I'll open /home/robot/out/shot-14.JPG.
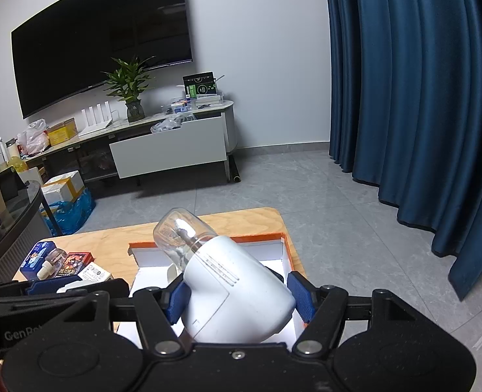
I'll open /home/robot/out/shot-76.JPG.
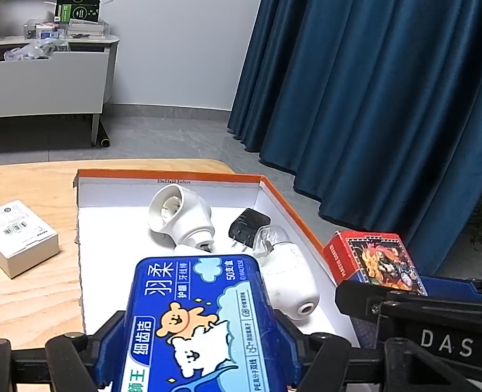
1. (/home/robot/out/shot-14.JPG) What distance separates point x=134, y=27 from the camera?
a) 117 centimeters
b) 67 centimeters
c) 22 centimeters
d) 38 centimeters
a) 117 centimeters
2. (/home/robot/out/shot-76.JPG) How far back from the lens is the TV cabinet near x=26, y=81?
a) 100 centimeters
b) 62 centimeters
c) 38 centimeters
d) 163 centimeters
a) 100 centimeters
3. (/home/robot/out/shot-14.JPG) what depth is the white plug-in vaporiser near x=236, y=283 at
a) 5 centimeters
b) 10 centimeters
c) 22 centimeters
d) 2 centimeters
b) 10 centimeters
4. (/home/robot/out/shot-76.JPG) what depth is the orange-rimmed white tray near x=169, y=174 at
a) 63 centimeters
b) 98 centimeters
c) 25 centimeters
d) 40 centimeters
d) 40 centimeters
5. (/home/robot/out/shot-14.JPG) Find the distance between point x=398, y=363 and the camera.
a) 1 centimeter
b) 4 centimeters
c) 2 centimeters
b) 4 centimeters
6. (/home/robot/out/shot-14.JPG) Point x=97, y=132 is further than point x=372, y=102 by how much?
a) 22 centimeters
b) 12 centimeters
a) 22 centimeters
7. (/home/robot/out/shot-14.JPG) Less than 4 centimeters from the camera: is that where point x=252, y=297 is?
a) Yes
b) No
b) No
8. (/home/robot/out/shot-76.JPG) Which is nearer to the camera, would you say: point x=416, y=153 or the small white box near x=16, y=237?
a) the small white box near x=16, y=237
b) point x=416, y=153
a) the small white box near x=16, y=237
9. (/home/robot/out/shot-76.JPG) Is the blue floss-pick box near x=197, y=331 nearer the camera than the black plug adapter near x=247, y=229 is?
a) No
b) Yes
b) Yes
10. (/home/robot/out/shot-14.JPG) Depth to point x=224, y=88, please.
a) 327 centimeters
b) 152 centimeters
b) 152 centimeters
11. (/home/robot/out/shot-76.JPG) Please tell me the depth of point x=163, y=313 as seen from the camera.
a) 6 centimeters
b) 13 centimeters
b) 13 centimeters
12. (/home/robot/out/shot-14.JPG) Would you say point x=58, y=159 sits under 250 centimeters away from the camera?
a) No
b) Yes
b) Yes
